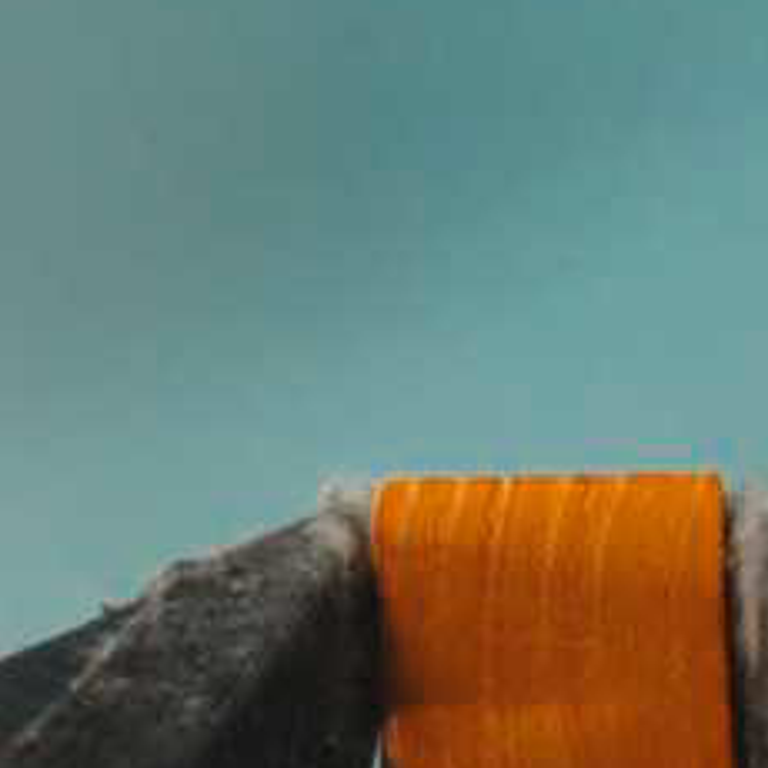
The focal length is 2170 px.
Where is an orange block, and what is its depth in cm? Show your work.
Pixel: (559, 689)
Opposite edges: (385, 654), (725, 645)
Size in pixels = √((725 − 385)² + (654 − 645)²) = 340 px
Actual size ≈ 2.2 cm
Depth = focal length × actual size ÷ size in pixels = 2170 × 2.2 ÷ 340 = 14.0 cm
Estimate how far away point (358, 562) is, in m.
0.140
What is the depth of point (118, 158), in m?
0.298
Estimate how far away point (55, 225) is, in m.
0.297
